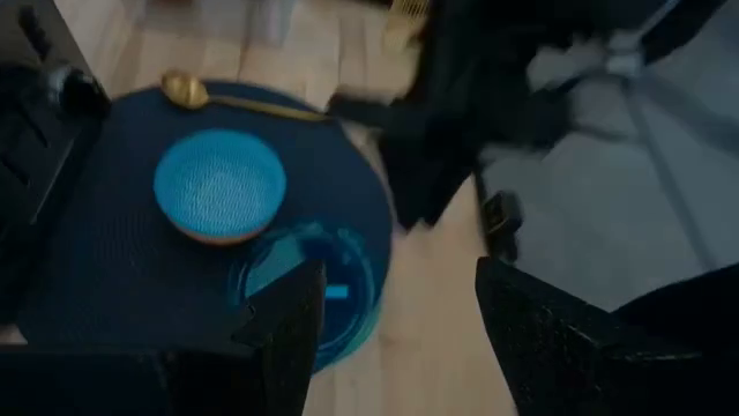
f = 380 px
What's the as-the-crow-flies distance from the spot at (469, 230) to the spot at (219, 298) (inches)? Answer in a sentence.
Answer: It comes to 12.4 inches.
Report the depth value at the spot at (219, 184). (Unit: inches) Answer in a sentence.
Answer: That's 14.2 inches.
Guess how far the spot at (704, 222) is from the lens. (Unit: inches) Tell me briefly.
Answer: Around 81.7 inches.
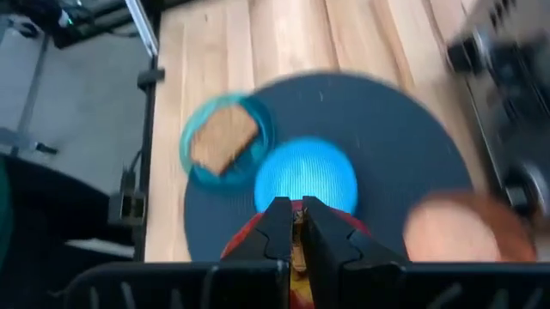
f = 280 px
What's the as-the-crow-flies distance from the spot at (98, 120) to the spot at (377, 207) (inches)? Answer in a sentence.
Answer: It comes to 74.9 inches.
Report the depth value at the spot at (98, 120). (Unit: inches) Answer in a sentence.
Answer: That's 69.2 inches.
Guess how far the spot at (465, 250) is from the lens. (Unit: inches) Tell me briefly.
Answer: Around 9.5 inches.
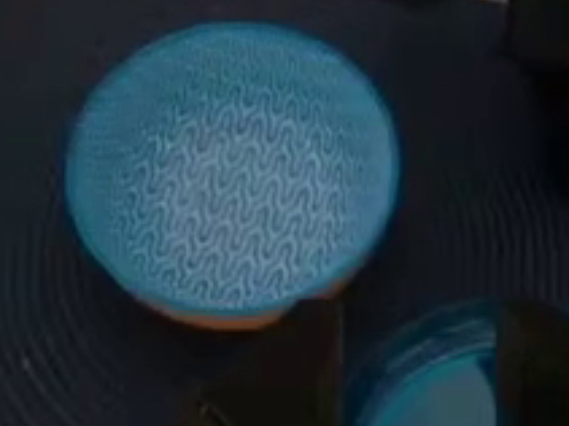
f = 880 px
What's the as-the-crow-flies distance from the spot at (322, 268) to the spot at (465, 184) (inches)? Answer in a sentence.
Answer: It comes to 4.2 inches.
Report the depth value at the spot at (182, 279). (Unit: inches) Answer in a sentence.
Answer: That's 11.8 inches.
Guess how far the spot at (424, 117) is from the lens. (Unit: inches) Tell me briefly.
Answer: Around 15.5 inches.
